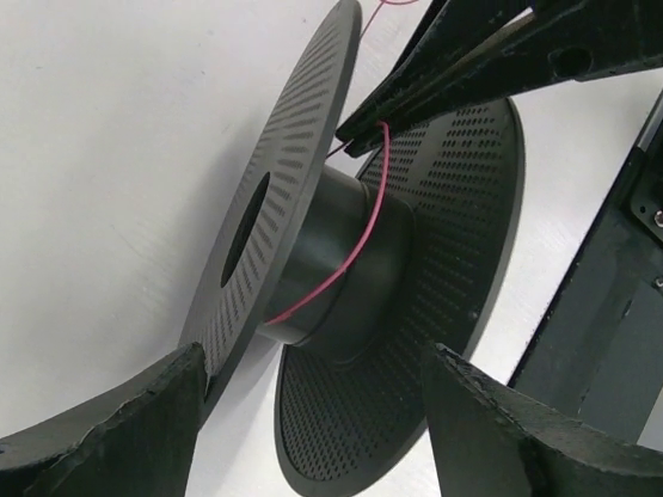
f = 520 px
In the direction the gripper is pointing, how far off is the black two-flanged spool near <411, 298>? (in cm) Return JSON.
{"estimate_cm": 3.6}
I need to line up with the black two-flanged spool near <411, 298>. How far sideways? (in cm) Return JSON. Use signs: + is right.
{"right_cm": 3.3}
